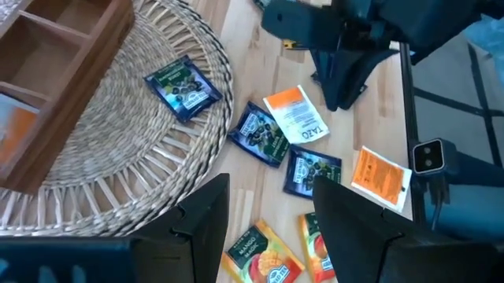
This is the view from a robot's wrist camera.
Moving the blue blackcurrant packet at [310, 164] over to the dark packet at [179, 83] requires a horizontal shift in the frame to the left.
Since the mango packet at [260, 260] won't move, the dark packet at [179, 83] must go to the right in the image to meet it.
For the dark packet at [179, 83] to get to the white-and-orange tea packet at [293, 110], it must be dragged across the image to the right.
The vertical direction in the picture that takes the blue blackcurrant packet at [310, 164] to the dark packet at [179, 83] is up.
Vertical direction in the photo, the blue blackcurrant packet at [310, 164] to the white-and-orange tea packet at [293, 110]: up.
